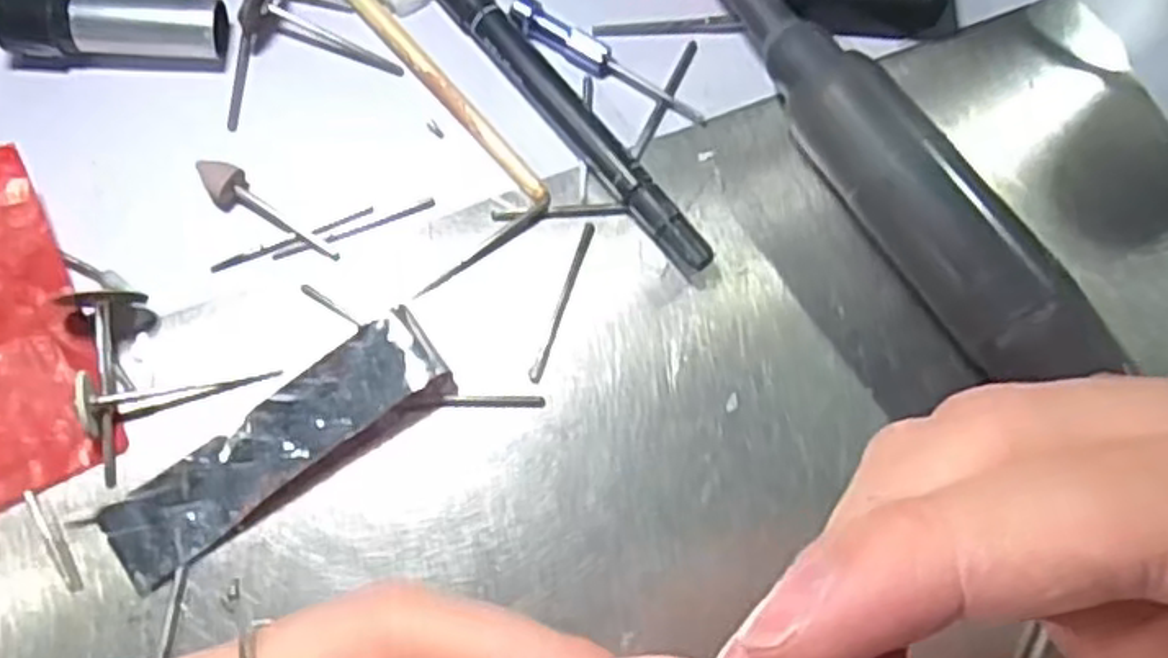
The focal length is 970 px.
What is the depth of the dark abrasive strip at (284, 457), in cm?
22.7
